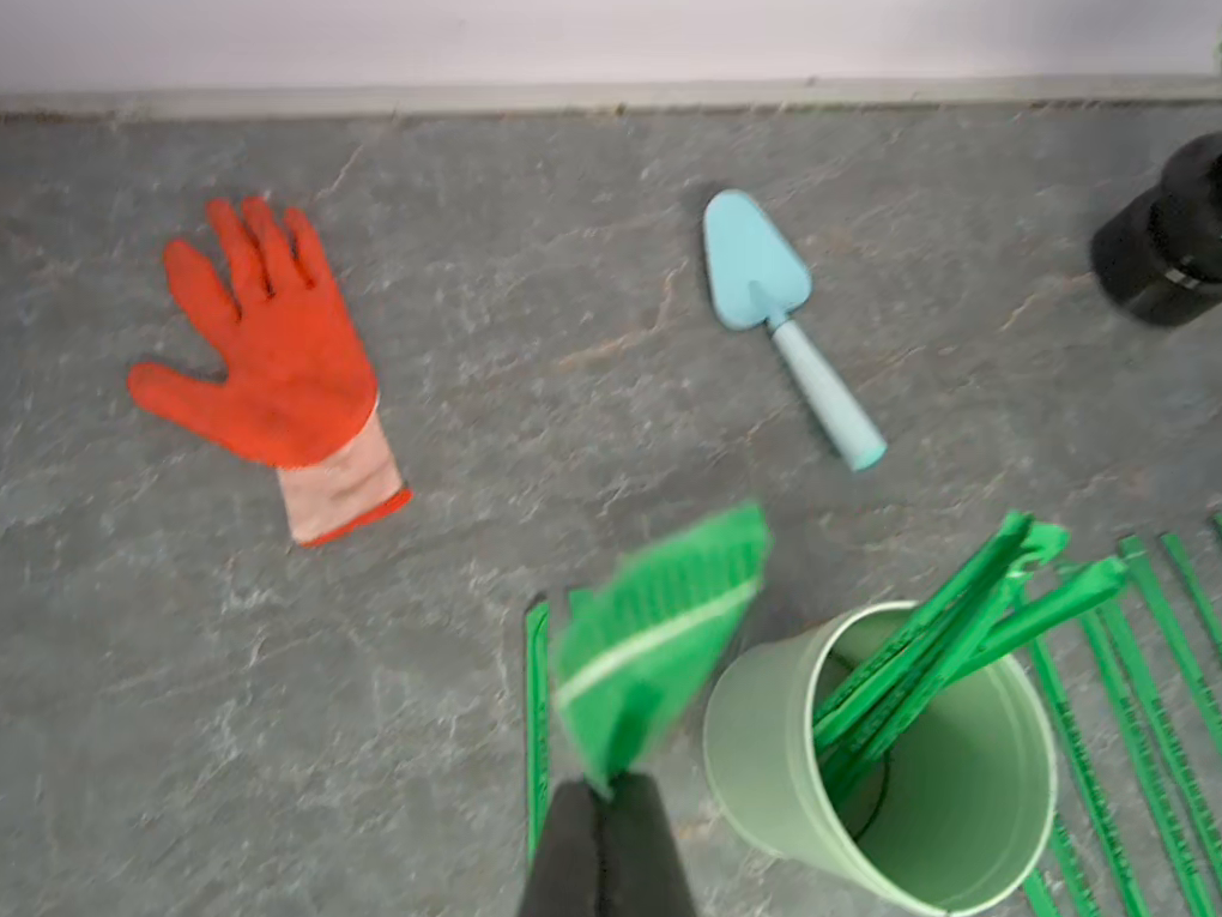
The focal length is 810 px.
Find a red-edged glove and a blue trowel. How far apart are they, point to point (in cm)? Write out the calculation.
Red-edged glove: at (290, 411), depth ≈ 49.4 cm
Blue trowel: at (761, 281), depth ≈ 56.7 cm
Difference across the image ≈ 31.4 cm
Depth difference = 56.7 - 49.4 = 7.3 cm
Straight-line distance = sqrt(difference across the image^2 + depth difference^2) = sqrt(31.4^2 + 7.3^2) = 32.2 cm
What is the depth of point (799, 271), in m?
0.572
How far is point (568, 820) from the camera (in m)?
0.085
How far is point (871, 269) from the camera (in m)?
0.592
